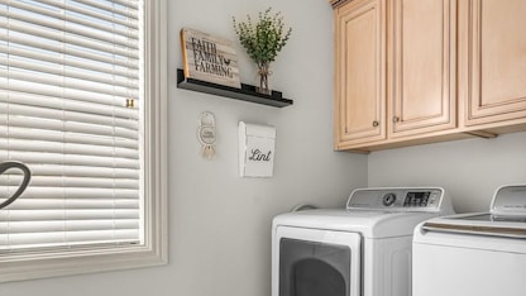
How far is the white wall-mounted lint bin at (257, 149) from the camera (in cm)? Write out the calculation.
Edge pixels: (256, 123), (256, 178)
Physical span ~ 30.1 cm
Span in pixels = 178 - 123 = 55 px
Focal length ~ 400 px
Distance = focal length * physical span / span in pixels = 400 * 30.1 / 55 = 218.9 cm
